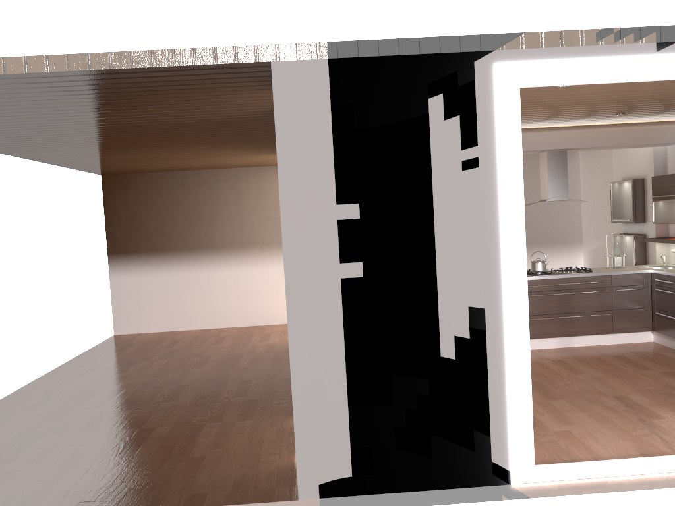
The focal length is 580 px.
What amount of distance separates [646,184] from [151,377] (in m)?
6.83

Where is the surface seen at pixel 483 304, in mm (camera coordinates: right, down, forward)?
(905, 321, 3623)

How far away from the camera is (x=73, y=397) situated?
6.24 m

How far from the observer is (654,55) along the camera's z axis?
11.7 ft

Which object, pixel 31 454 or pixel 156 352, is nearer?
pixel 31 454

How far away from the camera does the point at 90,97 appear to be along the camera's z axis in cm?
416

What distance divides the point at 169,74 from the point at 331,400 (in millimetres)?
2273

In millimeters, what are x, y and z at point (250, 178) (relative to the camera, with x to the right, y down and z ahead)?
(-1461, -1261, 9852)

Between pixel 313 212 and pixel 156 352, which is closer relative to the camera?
pixel 313 212

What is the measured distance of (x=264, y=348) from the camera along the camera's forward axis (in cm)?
817

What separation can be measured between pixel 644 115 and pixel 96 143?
19.9ft

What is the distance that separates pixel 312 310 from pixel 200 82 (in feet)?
5.61

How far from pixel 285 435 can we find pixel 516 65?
327cm

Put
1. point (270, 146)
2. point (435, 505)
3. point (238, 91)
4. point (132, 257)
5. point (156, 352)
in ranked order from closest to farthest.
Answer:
1. point (435, 505)
2. point (238, 91)
3. point (270, 146)
4. point (156, 352)
5. point (132, 257)

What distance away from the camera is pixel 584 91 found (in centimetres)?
499

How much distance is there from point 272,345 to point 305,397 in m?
4.77

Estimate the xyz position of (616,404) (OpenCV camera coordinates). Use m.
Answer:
(2.42, 1.31, 5.06)

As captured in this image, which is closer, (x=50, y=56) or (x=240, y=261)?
(x=50, y=56)

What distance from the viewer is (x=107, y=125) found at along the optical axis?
17.3ft

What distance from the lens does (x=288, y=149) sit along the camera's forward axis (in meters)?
3.53

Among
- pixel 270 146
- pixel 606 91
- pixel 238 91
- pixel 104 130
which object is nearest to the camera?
pixel 238 91

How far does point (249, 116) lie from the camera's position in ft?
17.2

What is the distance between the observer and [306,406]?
3617mm
